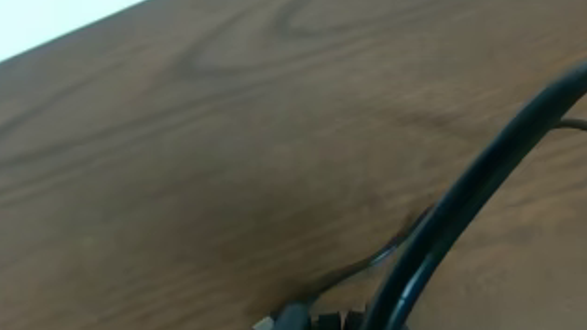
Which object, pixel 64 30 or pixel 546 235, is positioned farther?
pixel 64 30

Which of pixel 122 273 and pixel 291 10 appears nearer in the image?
pixel 122 273

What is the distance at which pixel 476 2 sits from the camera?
0.473 meters

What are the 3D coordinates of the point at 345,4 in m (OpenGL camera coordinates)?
(0.044, 0.136, -0.503)

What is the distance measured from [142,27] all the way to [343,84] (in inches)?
7.89

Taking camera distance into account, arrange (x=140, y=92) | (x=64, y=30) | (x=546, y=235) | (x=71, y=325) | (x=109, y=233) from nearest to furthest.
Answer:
(x=546, y=235)
(x=71, y=325)
(x=109, y=233)
(x=140, y=92)
(x=64, y=30)

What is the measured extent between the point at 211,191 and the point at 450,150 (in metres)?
0.171

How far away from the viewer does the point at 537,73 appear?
1.406ft

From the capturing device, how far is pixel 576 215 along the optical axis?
1.217ft

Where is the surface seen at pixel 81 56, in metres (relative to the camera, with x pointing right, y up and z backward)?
(-0.186, 0.096, -0.541)

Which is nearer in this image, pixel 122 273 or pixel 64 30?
pixel 122 273

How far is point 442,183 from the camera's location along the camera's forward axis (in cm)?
40.4

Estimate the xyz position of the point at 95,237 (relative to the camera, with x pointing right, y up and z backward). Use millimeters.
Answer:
(-139, -51, -445)

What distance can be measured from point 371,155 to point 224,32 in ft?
0.592

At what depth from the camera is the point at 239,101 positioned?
478 millimetres

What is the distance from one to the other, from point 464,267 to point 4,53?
17.26 inches

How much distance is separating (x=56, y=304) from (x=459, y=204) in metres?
0.399

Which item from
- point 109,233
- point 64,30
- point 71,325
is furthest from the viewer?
point 64,30

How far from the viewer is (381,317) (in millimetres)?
77

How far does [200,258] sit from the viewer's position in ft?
1.371

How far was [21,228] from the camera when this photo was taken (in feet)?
1.524

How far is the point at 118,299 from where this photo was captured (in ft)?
1.369

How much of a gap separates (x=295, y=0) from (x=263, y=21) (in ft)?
0.109
